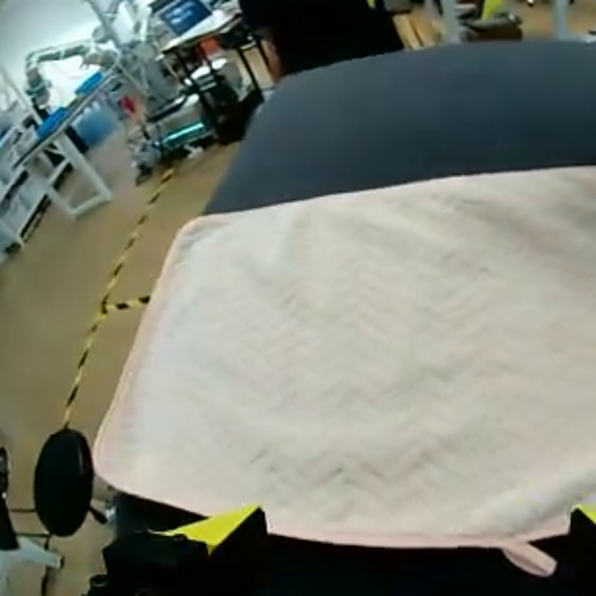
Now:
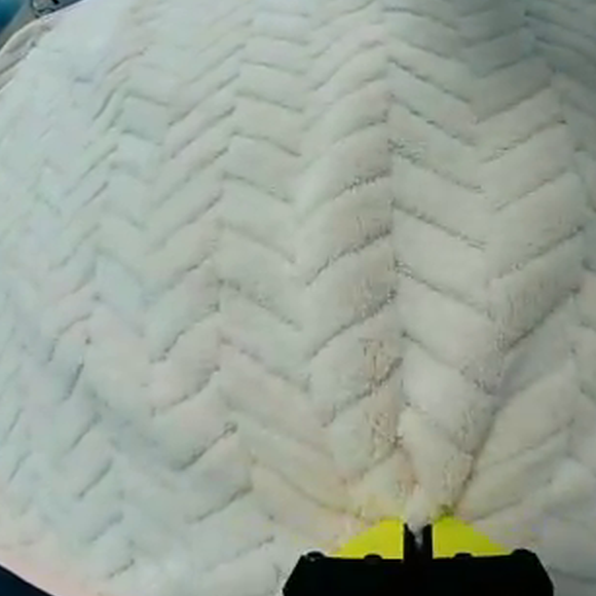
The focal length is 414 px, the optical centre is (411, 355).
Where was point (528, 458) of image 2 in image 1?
[463, 453]
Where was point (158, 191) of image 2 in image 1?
[324, 354]
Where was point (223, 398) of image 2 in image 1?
[353, 433]
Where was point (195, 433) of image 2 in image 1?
[340, 446]
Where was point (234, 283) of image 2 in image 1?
[359, 393]
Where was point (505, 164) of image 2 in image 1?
[459, 349]
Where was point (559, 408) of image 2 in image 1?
[475, 435]
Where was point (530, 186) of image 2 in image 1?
[468, 357]
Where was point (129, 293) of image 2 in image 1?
[311, 393]
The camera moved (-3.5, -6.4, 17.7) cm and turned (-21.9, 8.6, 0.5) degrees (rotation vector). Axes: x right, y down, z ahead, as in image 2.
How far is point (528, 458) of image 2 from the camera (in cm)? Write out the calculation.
Match in image 1: (463, 453)
Lens distortion: too large to triangulate
Depth by eye ≈ 9.4 cm
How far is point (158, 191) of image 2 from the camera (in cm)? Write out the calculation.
Match in image 1: (324, 354)
Lens distortion: too large to triangulate
Depth by eye ≈ 10.5 cm
